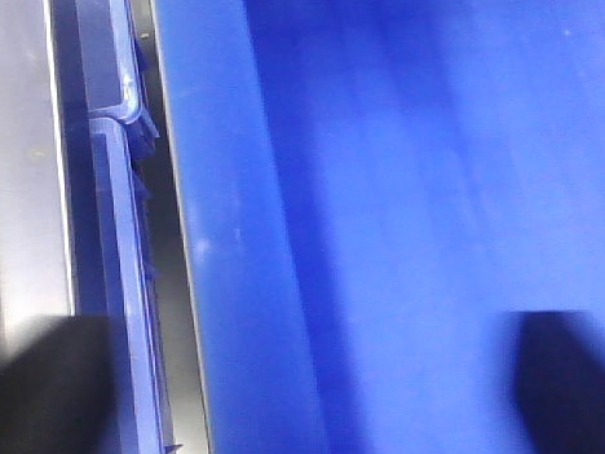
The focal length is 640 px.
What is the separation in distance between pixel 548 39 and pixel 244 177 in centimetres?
21.3

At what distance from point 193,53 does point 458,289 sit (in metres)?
0.160

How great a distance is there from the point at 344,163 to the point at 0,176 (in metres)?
0.138

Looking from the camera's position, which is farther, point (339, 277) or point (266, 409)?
point (339, 277)

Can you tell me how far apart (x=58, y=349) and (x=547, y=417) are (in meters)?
0.074

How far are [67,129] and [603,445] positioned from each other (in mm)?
230

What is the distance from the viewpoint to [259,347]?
0.427 feet

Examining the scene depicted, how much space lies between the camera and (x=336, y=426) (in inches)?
10.02

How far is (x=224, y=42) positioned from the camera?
15.0cm

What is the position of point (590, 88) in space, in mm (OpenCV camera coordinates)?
(131, -63, 287)

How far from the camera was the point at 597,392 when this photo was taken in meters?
0.091

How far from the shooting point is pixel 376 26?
0.295 m

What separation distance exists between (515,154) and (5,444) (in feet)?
0.796

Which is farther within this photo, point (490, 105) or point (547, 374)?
point (490, 105)

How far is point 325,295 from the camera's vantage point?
10.43 inches

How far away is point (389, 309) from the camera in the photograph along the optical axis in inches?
10.33

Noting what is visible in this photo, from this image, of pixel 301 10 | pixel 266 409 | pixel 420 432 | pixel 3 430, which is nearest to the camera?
pixel 3 430

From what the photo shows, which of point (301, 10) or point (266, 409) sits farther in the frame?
point (301, 10)

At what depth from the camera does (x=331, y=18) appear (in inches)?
11.70

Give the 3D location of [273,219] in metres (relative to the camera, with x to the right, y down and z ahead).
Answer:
(-0.006, -0.002, 0.139)

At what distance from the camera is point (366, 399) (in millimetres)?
257

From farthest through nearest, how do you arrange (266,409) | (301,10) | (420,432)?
1. (301,10)
2. (420,432)
3. (266,409)

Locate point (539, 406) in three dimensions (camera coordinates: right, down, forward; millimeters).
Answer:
(36, 27, 101)
